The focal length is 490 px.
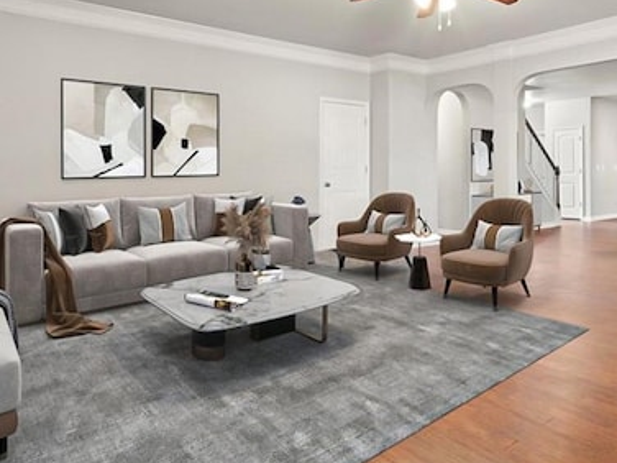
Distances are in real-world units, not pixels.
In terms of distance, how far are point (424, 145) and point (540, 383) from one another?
5.37 m

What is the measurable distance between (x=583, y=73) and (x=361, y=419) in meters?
7.19

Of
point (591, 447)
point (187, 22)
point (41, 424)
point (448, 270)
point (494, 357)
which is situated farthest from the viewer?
point (187, 22)

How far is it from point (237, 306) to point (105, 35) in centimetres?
363

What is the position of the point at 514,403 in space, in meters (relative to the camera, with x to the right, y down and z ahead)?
(1.09, 0.89, 2.59)

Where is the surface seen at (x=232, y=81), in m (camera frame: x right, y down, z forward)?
(-0.93, -1.88, 6.09)

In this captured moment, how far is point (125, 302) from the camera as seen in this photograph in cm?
459

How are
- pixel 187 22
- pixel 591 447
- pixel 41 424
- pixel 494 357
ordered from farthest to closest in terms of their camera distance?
1. pixel 187 22
2. pixel 494 357
3. pixel 41 424
4. pixel 591 447

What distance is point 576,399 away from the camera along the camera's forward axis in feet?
8.49

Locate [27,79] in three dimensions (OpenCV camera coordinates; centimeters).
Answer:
(-265, -146, 483)

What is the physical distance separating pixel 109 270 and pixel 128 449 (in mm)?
2343

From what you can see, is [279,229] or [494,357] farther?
[279,229]

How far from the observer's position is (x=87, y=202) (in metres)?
4.99

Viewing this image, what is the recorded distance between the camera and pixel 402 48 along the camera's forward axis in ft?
21.6

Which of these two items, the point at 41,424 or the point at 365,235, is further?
the point at 365,235

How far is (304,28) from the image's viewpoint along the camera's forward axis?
5.67 m

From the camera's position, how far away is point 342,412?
256 centimetres

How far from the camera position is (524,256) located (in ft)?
14.1

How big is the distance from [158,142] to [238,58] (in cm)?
149

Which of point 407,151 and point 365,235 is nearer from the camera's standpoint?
point 365,235

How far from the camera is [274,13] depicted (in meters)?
5.14

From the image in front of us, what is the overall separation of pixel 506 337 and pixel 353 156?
14.2 ft

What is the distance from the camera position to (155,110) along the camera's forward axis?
554cm
